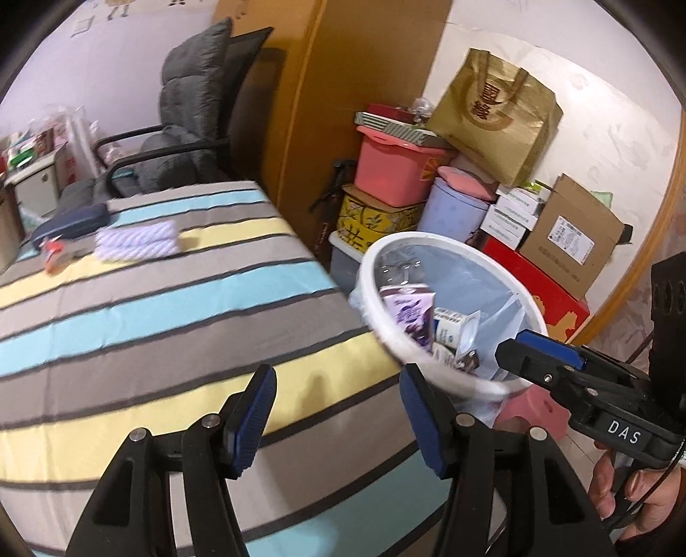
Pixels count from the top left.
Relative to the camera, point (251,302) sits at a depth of 0.216 metres.
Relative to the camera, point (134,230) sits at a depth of 0.206 metres.
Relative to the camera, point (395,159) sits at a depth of 0.631 metres.
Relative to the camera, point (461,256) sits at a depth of 0.351 metres.
